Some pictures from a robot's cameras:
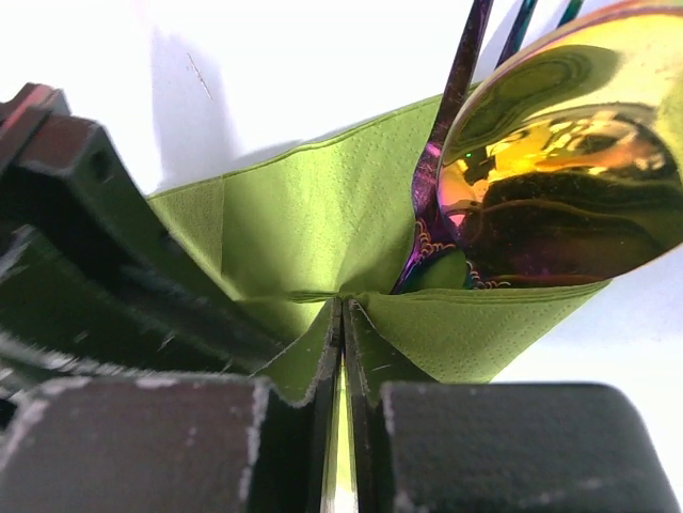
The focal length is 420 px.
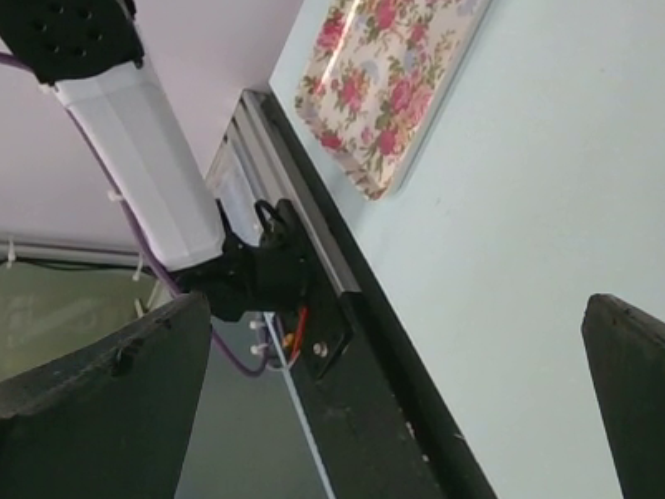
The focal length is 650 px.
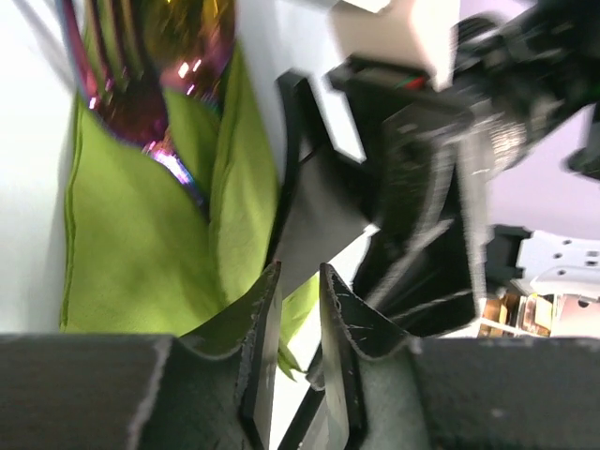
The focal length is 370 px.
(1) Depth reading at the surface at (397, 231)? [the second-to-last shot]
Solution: About 54.0 cm from the camera.
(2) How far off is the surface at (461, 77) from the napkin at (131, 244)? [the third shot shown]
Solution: I get 14.9 cm.
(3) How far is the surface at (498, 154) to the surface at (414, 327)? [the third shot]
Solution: They're about 8.2 cm apart.
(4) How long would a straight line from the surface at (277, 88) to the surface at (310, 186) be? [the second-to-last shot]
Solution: Somewhere around 15.1 cm.
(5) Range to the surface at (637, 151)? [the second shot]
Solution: That's 35.4 cm.
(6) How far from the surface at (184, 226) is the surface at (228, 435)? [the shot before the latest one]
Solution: Looks like 34.8 cm.
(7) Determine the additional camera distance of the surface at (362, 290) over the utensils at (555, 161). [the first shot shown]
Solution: by 6.2 cm
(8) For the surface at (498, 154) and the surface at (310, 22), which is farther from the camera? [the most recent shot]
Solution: That's the surface at (310, 22).
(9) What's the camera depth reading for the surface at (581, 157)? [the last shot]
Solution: It's about 17.8 cm away.
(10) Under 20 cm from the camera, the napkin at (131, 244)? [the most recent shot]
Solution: Yes
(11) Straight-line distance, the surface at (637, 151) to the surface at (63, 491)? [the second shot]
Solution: ~34.8 cm
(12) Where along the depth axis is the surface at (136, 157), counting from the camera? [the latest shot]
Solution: It's 12.8 cm away.
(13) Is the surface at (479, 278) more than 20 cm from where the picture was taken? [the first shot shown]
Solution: No
